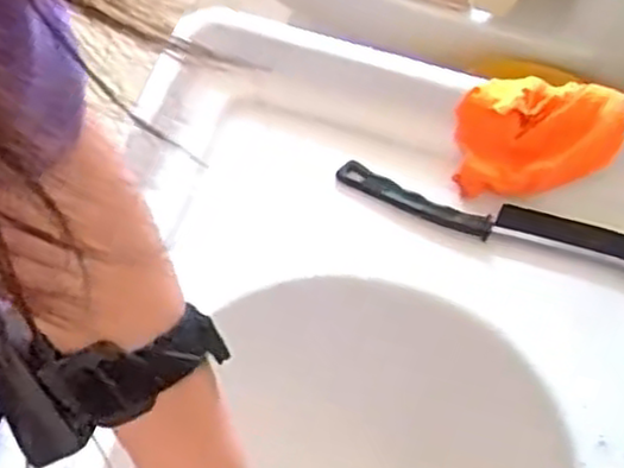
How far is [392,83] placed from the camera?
1.800 ft

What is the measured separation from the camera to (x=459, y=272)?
53.6 centimetres

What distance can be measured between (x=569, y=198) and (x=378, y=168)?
128 millimetres

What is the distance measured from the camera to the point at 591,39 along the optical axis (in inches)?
40.66

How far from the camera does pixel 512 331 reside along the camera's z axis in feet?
1.702

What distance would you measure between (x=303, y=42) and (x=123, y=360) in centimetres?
29.6

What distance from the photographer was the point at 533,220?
0.535 meters

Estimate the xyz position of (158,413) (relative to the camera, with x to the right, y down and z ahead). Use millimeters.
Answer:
(-62, 73, 336)

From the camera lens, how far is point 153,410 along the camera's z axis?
33.5 cm

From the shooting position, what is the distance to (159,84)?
1.479 ft

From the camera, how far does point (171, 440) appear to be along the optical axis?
1.127 ft

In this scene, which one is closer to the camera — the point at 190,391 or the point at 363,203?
the point at 190,391

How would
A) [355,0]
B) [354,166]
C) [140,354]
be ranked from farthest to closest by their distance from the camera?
[355,0], [354,166], [140,354]

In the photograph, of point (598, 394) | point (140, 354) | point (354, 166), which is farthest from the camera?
point (354, 166)

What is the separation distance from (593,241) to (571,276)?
2.6cm

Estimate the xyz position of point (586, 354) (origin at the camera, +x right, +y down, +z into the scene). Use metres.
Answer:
(0.171, 0.075, 0.512)

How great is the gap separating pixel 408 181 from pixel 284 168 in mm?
84

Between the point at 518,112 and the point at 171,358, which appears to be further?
the point at 518,112

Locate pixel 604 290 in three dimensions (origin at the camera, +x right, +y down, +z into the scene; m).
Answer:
(0.187, 0.036, 0.525)

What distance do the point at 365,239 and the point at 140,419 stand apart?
0.811ft

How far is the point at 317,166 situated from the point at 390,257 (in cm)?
8.0

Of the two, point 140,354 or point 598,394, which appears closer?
point 140,354

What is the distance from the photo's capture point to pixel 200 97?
569 millimetres
